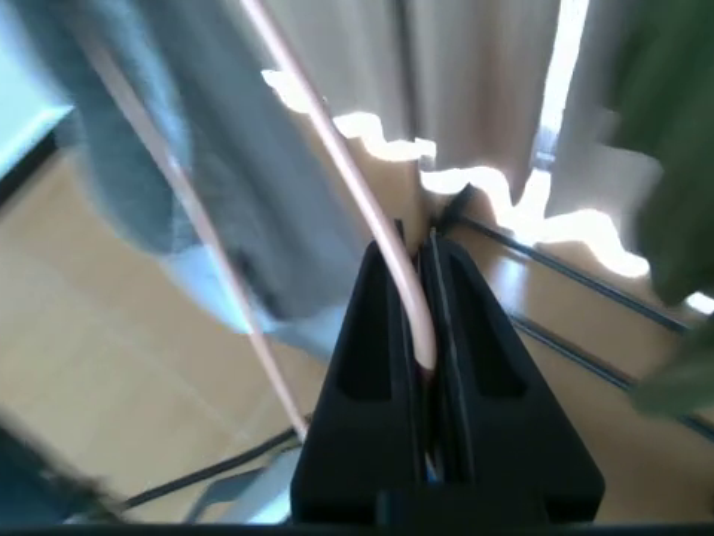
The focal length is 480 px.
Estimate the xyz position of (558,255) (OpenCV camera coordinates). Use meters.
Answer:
(0.440, -0.028, 1.035)

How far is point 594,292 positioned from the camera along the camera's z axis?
995 millimetres

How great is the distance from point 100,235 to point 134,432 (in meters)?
0.629

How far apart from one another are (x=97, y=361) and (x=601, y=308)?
4.047ft

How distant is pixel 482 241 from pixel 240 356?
0.633 meters

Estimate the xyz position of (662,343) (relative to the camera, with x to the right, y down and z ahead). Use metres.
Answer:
(0.611, 0.150, 0.931)

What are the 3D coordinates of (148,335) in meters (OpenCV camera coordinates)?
(-0.541, 0.175, 1.266)

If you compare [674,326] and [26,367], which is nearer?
[674,326]

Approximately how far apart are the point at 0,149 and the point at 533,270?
73.71 inches

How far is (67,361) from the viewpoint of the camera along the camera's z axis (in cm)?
130.3

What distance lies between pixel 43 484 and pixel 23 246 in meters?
1.435

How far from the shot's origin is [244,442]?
3.520 ft

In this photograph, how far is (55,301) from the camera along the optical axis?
55.12 inches

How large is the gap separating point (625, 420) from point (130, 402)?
3.641ft

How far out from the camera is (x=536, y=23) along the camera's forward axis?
0.668m

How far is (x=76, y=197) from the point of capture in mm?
1572

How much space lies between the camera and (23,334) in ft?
4.526

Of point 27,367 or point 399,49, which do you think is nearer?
point 399,49

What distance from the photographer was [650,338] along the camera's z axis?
936 millimetres

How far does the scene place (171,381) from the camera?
1189 millimetres
